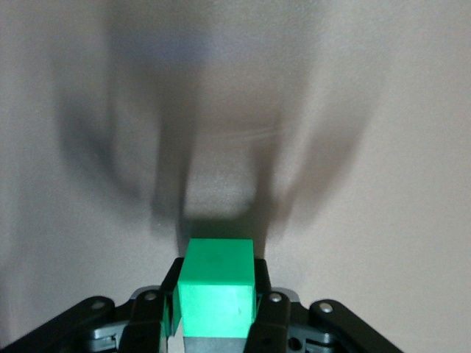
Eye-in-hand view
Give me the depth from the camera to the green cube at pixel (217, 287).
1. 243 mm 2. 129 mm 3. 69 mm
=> 2. 129 mm
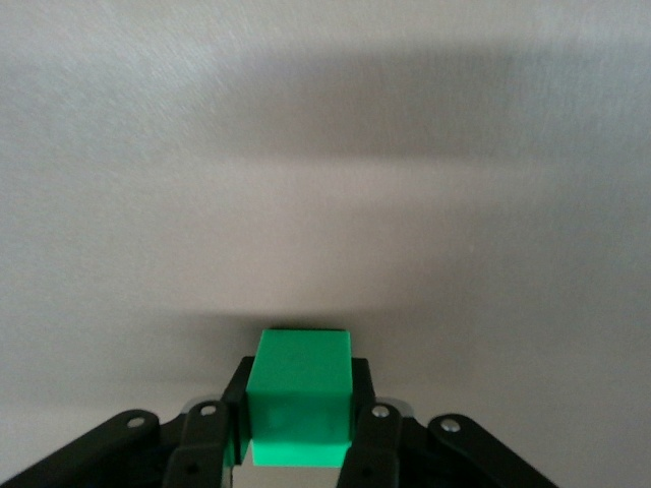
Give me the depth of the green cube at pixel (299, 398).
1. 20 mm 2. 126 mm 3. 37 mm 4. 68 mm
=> 2. 126 mm
